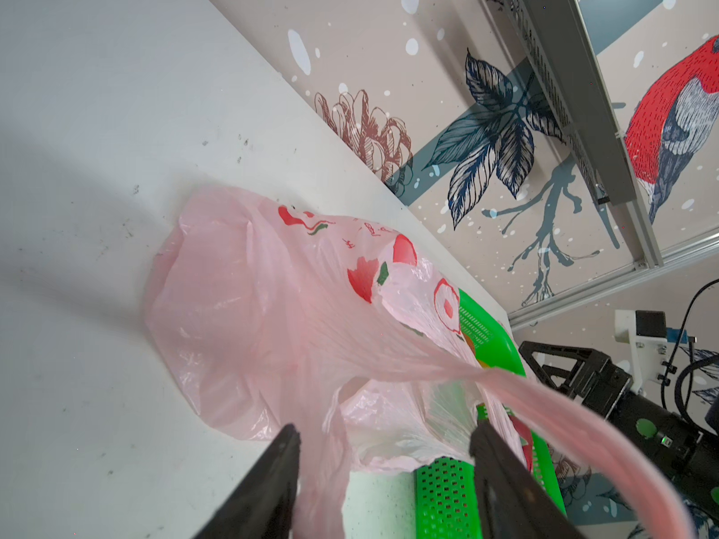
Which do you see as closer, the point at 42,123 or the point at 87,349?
the point at 87,349

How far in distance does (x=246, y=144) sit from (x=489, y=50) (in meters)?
0.444

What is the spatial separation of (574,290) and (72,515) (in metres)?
1.078

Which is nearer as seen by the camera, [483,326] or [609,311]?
[483,326]

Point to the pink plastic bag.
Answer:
(259, 317)

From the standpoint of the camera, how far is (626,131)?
57.2cm

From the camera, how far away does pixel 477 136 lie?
61.8 cm

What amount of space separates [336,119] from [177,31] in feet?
0.920

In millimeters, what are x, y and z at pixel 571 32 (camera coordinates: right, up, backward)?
(261, 272, -345)

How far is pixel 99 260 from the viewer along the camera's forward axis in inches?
9.72

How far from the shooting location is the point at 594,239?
2.493 feet

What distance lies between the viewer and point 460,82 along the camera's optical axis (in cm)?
55.3

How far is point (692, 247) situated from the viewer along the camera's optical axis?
70.5 cm

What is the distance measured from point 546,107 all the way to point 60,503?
78.0 cm

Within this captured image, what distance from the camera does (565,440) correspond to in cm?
8.4

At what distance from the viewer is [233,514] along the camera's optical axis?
6.5cm

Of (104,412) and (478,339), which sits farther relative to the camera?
(478,339)

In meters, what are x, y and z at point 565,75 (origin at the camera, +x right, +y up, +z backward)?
(0.277, 0.244, -0.380)
